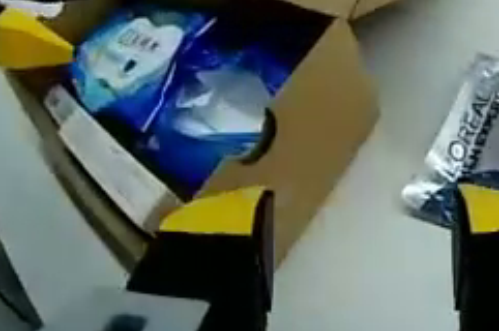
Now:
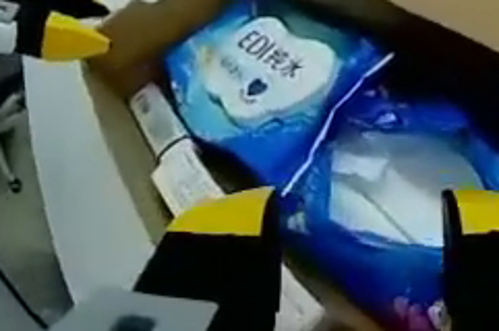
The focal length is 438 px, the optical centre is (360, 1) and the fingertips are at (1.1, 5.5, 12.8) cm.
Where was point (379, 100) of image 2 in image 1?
[211, 54]
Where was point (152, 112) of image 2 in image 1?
[60, 104]
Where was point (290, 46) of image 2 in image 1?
[153, 33]
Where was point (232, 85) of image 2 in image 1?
[114, 69]
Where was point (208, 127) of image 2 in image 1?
[97, 101]
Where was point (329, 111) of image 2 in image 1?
[173, 64]
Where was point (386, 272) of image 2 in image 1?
[200, 158]
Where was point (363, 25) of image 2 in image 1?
[200, 6]
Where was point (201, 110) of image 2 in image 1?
[94, 93]
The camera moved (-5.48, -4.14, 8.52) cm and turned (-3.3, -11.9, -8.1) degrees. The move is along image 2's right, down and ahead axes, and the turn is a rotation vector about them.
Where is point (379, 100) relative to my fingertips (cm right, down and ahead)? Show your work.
In image 1: (211, 54)
Lens distortion: small
Corrected for the turn = (211, 54) rotated by (3.3, 11.9, 8.1) degrees = (303, 12)
Parallax in y = 12 - 100 = -88 px
Pixels from centre = 12 - 1 = 11 px
Depth = (focal length * move down - pixels from centre * move ahead) / parallax = (438 * (-4.14) - 11 * 8.52) / (-88) = (-1813.32 - 93.72) / (-88) = -1907.04 / (-88) = 21.7 cm
Right of the camera = (x - centre x) * depth / focal length = (379 - 360) * 21.7 / 438 = 0.9 cm
Down from the camera = (y - centre y) * depth / focal length = (100 - 1) * 21.7 / 438 = 4.9 cm
From the fingertips = (right, down, depth) - fingertips = (0.9, 4.9, 21.7) - (1.1, 5.5, 12.8) = (-0.2, -0.6, 8.9) cm
Is that point where the fingertips would close? no
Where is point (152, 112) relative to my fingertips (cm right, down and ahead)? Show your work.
In image 1: (60, 104)
Lens distortion: large, but it has little effect on this depth
Corrected for the turn = (60, 104) rotated by (3.3, 11.9, 8.1) degrees = (172, 36)
Parallax in y = 36 - 112 = -76 px
Pixels from centre = 36 - 1 = 35 px
Depth = (focal length * move down - pixels from centre * move ahead) / parallax = (438 * (-4.14) - 35 * 8.52) / (-76) = (-1813.32 - 298.2) / (-76) = -2111.52 / (-76) = 27.8 cm
Right of the camera ~ -14.8 cm
Down from the camera ~ 7.9 cm
From the fingertips = (right, down, depth) - fingertips = (-14.8, 7.9, 27.8) - (1.1, 5.5, 12.8) = (-15.9, 2.4, 15.0) cm
Is that point where the fingertips would close? no
